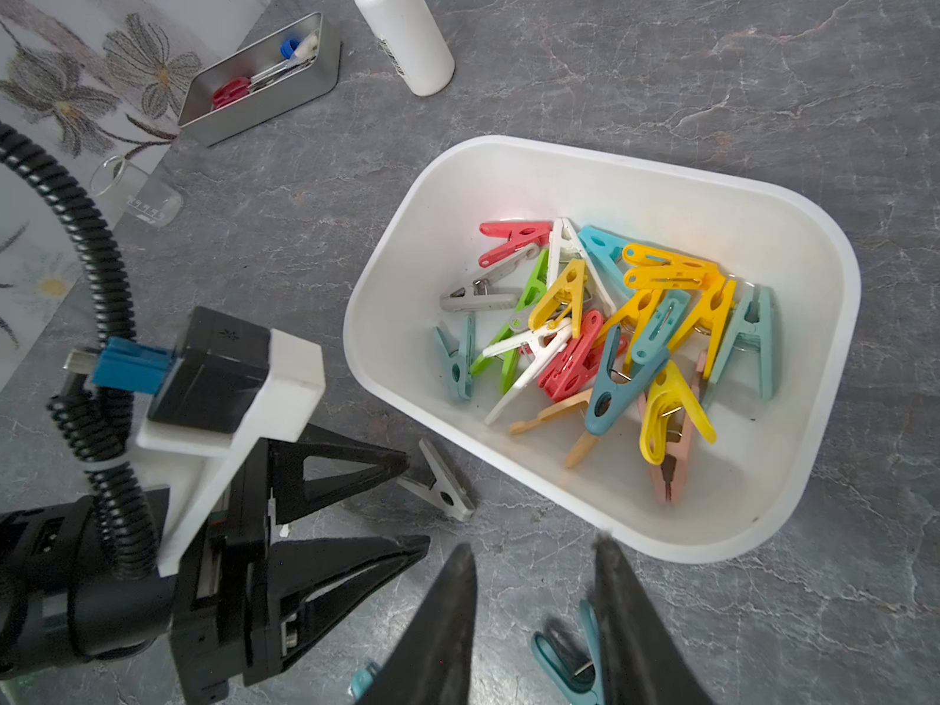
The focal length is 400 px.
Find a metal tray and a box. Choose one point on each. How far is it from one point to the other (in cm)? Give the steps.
Metal tray: at (278, 97), depth ≈ 44.7 cm
Box: at (657, 196), depth ≈ 21.9 cm
Difference across the image ≈ 39.5 cm
Depth difference = 44.7 - 21.9 = 22.8 cm
Distance = sqrt(difference across the image^2 + depth difference^2) = sqrt(39.5^2 + 22.8^2) = 45.6 cm
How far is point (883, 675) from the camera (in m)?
0.17
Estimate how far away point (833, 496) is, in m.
0.19
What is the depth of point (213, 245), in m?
0.42
